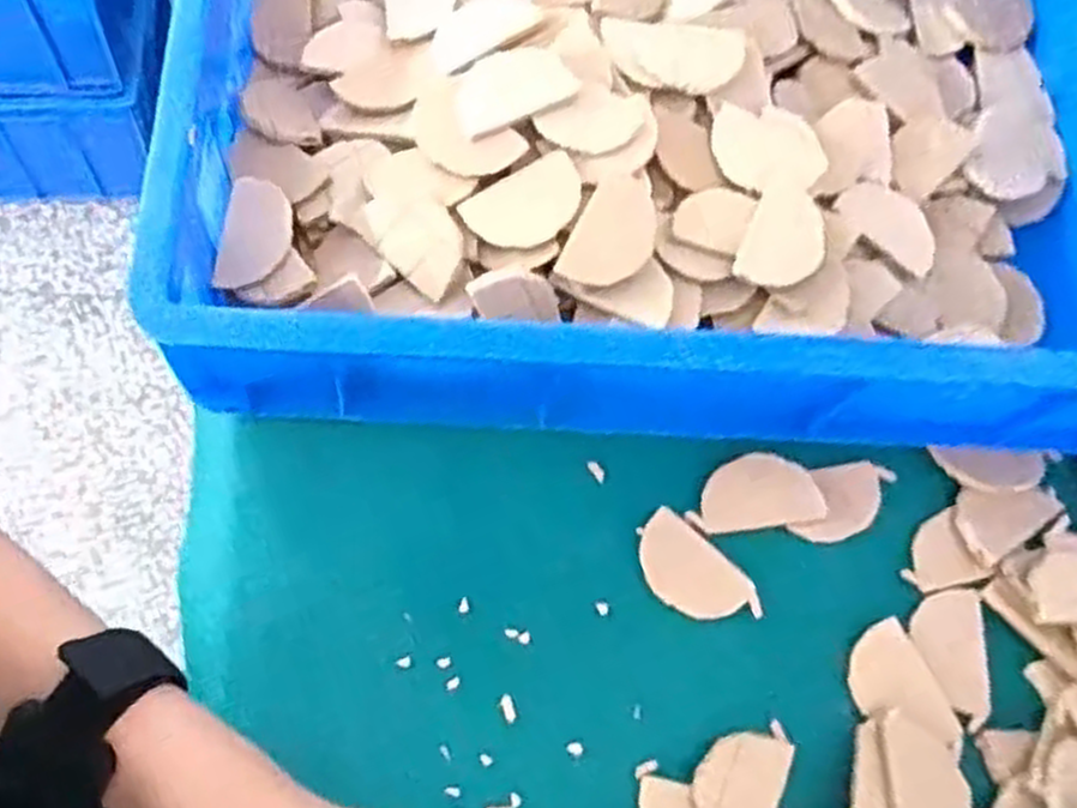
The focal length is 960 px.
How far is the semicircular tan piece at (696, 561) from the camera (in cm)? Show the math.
Edge pixels: (652, 514), (759, 616)
Actual size ≈ 8.6 cm
Size in the image = √((759 - 652)² + (616 - 514)²) = 148 px
Distance = focal length · actual size / size in the image = 960 · 8.6 / 148 = 55.8 cm
